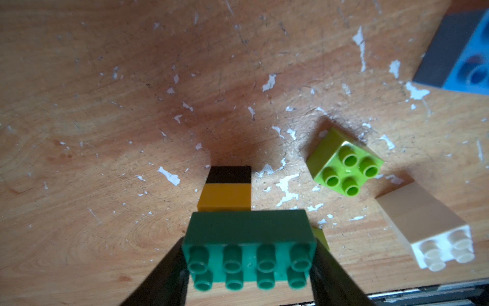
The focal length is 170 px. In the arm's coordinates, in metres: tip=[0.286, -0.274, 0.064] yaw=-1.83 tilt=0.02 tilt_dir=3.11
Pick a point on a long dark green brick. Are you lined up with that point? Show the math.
Long dark green brick: at (247, 232)
Going straight down, the gripper lands at: (247, 245)
Error right in the image ≈ 0.000 m
Error up in the image ≈ 0.016 m
Image right, in the arm's axes = (cos(yaw), sin(yaw)) = (cos(-1.83), sin(-1.83)) = (-0.256, -0.967)
Image up, in the arm's axes = (-sin(yaw), cos(yaw)) = (0.967, -0.256)
Move = error right × image right + error up × image up = 0.000 × (-0.256, -0.967) + 0.016 × (0.967, -0.256) = (0.015, -0.004) m
Goal = tip + move = (0.286, -0.274) + (0.015, -0.004) = (0.301, -0.278) m
Length of the move = √(0.015² + (-0.004)²) = 0.016 m
Lined up (within 0.02 m)? 0.016 < 0.02, so yes
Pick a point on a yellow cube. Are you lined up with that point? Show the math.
Yellow cube: at (225, 197)
Going straight down, the gripper lands at: (247, 245)
Error right in the image ≈ -0.013 m
Error up in the image ≈ 0.015 m
Image right, in the arm's axes = (cos(yaw), sin(yaw)) = (cos(-1.83), sin(-1.83)) = (-0.256, -0.967)
Image up, in the arm's axes = (-sin(yaw), cos(yaw)) = (0.967, -0.256)
Move = error right × image right + error up × image up = -0.013 × (-0.256, -0.967) + 0.015 × (0.967, -0.256) = (0.018, 0.009) m
Goal = tip + move = (0.286, -0.274) + (0.018, 0.009) = (0.304, -0.265) m
Length of the move = √(0.018² + 0.009²) = 0.02012 m
Lined up (within 0.02 m)? 0.02012 ≥ 0.02, so no
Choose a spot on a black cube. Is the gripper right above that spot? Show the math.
Black cube: at (228, 175)
Going straight down, the gripper lands at: (247, 245)
Error right in the image ≈ -0.013 m
Error up in the image ≈ 0.016 m
Image right, in the arm's axes = (cos(yaw), sin(yaw)) = (cos(-1.83), sin(-1.83)) = (-0.256, -0.967)
Image up, in the arm's axes = (-sin(yaw), cos(yaw)) = (0.967, -0.256)
Move = error right × image right + error up × image up = -0.013 × (-0.256, -0.967) + 0.016 × (0.967, -0.256) = (0.019, 0.008) m
Goal = tip + move = (0.286, -0.274) + (0.019, 0.008) = (0.305, -0.266) m
Length of the move = √(0.019² + 0.008²) = 0.021 m
Lined up (within 0.02 m)? 0.021 ≥ 0.02, so no
